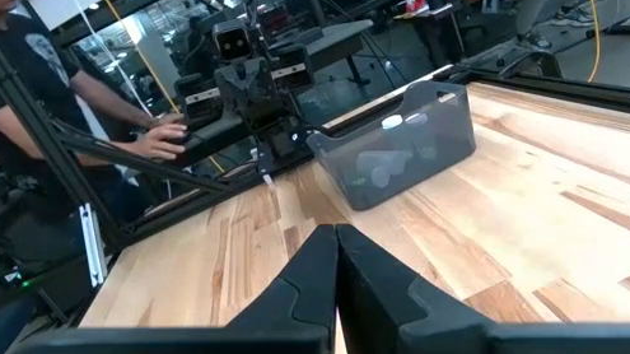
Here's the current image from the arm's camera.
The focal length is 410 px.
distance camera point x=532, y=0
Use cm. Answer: approximately 286.4 cm
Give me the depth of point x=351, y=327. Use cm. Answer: approximately 8.6 cm
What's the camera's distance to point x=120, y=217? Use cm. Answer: approximately 77.7 cm
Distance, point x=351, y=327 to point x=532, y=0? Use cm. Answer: approximately 339.7 cm
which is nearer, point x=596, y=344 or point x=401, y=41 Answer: point x=596, y=344
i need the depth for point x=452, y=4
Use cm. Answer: approximately 223.9 cm
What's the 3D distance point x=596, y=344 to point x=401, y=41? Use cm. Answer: approximately 366.7 cm
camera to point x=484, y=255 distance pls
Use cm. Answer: approximately 35.2 cm
